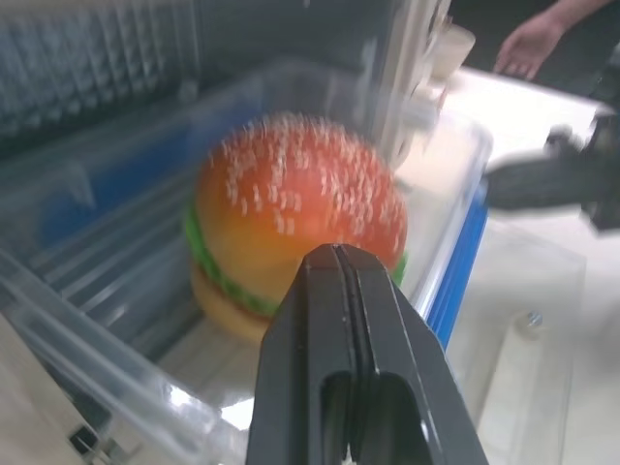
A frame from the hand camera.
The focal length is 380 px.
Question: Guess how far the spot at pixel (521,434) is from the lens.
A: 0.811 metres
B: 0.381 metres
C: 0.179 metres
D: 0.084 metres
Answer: C

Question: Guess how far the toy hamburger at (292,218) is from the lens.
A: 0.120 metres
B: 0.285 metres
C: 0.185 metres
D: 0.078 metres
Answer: A

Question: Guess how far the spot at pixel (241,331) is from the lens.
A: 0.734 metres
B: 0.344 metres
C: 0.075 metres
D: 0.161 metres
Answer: D

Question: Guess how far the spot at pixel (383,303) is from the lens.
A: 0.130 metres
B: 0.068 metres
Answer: B

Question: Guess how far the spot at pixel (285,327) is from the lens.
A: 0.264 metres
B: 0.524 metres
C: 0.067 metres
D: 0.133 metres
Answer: C

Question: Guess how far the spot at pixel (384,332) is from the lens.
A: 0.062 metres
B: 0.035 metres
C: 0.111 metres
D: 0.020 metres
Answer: A

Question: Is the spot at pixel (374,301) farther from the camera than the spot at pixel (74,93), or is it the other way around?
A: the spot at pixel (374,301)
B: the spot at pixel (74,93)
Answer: B

